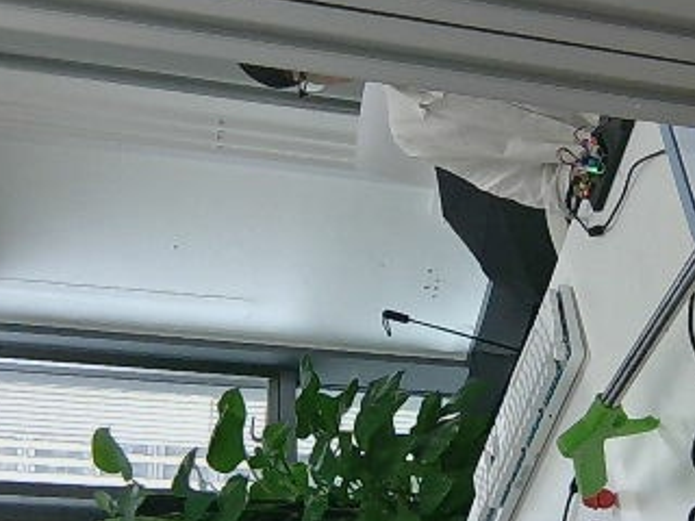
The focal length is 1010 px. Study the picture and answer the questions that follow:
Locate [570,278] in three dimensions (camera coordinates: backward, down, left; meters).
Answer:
(-1.303, 0.024, -0.291)

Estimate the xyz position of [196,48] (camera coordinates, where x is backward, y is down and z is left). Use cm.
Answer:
(-42.1, -8.5, 6.0)

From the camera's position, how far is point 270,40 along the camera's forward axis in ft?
1.381

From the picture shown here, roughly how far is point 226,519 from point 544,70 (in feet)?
8.707

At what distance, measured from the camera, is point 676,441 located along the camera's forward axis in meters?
0.951

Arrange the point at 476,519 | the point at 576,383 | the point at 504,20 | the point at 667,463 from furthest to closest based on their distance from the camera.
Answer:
the point at 476,519
the point at 576,383
the point at 667,463
the point at 504,20

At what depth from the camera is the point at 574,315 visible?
125.0 cm

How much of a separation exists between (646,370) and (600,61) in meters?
0.675

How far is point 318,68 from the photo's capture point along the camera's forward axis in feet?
1.407

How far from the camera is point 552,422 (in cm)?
129.4

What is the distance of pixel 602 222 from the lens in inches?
47.71

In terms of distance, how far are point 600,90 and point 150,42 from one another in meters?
0.189

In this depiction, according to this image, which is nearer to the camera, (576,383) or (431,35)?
(431,35)

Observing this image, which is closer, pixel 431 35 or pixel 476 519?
pixel 431 35

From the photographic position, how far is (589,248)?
1.242m

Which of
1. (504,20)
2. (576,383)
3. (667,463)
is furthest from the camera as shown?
(576,383)

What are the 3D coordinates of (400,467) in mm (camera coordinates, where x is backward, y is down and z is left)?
(-3009, 623, -159)

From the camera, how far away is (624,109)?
44.4 cm

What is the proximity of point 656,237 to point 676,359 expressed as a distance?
0.143 metres

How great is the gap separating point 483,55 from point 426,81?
26mm

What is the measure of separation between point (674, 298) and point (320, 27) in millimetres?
522

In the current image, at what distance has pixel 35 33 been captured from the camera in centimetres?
41.9
